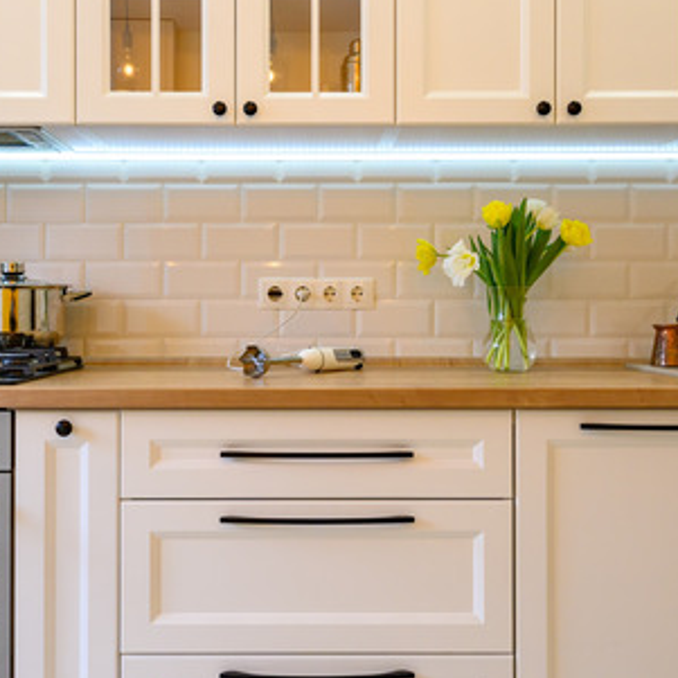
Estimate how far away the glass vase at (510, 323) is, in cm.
225.4
